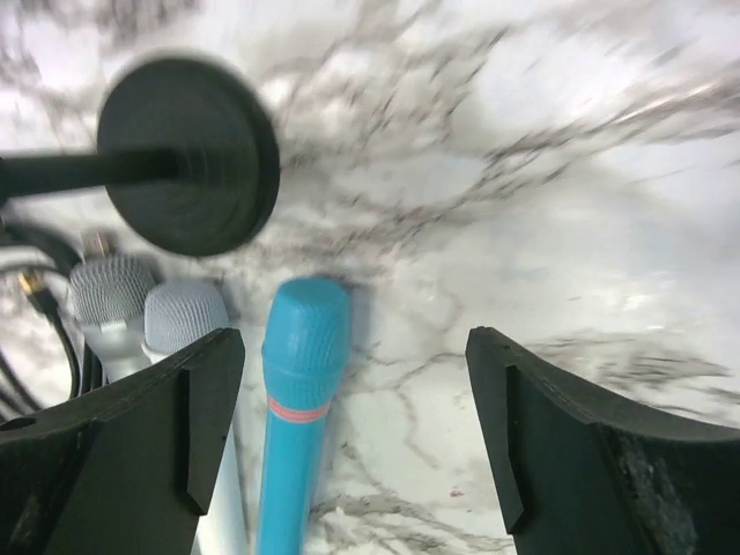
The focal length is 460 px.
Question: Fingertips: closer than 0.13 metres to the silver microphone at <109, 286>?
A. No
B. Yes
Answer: A

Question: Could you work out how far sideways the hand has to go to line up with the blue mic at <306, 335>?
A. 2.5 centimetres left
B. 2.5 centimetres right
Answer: A

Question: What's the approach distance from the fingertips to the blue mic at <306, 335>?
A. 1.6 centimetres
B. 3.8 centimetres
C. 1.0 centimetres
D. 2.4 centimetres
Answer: B

